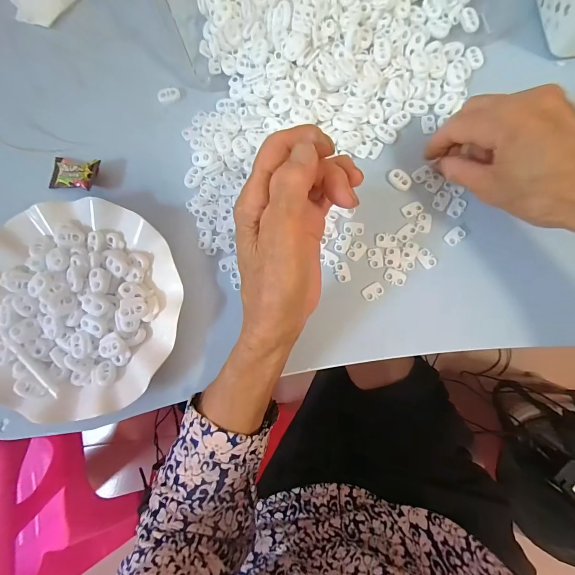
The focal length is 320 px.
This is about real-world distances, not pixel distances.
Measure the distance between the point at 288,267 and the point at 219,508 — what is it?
0.719ft

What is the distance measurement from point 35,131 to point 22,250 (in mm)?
135

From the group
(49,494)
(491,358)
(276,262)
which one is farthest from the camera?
(491,358)

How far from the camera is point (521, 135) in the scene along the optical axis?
19.9 centimetres

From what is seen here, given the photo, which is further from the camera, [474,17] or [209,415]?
[474,17]

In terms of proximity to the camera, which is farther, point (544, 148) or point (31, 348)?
point (31, 348)

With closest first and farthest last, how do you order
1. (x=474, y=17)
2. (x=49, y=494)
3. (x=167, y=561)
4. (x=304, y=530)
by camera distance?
(x=167, y=561) < (x=474, y=17) < (x=304, y=530) < (x=49, y=494)

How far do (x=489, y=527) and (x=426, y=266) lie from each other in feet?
1.150

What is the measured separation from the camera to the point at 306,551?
12.75 inches

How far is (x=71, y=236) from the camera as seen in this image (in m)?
0.280

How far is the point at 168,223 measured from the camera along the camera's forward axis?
0.944 feet

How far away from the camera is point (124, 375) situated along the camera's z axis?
26.8 centimetres

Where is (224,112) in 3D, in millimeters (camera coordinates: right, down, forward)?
(-61, -168, 309)

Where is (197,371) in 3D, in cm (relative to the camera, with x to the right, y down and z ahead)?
(-7.9, 7.3, 27.9)

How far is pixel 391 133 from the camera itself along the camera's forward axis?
0.299 m

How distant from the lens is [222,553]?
0.261 m

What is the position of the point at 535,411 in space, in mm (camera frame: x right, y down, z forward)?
(487, 244, 630)

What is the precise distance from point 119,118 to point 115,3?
0.130 m

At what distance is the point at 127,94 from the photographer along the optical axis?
332mm

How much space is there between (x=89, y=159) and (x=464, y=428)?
53.1 centimetres

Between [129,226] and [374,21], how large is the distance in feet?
0.980

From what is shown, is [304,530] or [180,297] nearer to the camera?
[180,297]

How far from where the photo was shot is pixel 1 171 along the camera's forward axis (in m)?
0.320
